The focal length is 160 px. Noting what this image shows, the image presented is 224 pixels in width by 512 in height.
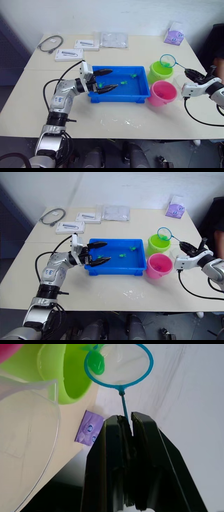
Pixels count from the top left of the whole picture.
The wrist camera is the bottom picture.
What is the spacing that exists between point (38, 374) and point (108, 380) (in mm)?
72

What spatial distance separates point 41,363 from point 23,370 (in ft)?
0.073

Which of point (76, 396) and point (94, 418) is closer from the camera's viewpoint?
point (76, 396)

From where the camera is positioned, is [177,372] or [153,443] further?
[177,372]

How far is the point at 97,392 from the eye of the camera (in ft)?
1.799

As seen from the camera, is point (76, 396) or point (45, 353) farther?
point (76, 396)

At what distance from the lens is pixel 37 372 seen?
0.157 m

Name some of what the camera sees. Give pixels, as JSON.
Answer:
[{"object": "net", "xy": [119, 363]}]

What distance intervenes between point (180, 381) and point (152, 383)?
10.3 centimetres

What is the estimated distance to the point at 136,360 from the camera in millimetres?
190

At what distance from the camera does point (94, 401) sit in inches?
22.16

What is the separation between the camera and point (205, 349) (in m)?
0.554

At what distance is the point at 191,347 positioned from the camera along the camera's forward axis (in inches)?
22.26

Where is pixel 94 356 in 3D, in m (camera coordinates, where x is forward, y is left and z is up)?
(0.171, 0.019, 0.077)

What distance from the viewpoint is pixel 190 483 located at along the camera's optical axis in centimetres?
6.3

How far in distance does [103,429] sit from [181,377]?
2.016ft

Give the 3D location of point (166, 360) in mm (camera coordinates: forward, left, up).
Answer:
(589, -202, 249)

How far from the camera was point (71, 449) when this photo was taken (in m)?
0.541
